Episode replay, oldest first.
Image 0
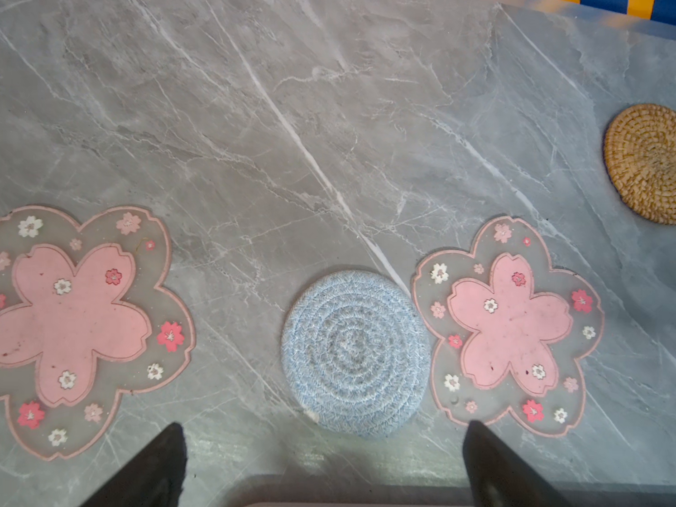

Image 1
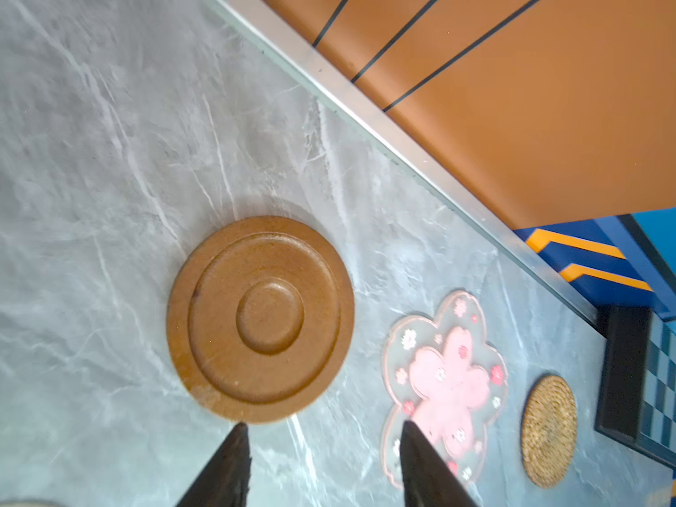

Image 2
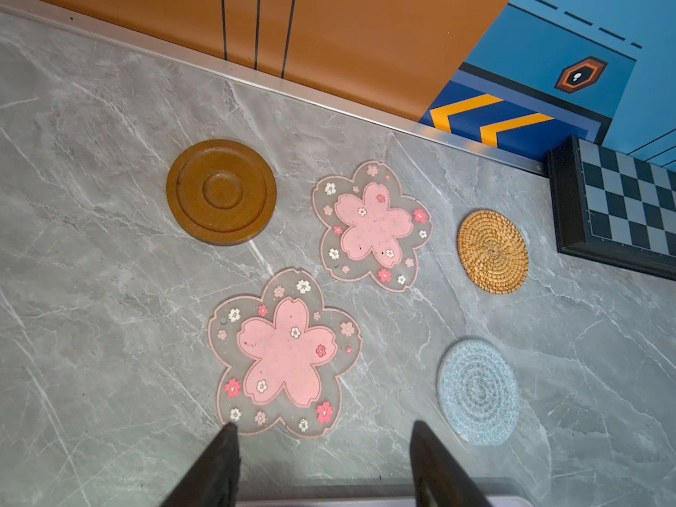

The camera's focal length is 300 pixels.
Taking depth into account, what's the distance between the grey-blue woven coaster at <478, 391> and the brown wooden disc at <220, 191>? 13.8 inches
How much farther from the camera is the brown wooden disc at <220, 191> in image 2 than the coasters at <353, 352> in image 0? 4.1 inches
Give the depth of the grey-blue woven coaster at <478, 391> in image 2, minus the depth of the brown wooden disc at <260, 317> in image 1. 6.6 inches
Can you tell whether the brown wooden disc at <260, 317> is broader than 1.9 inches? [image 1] yes
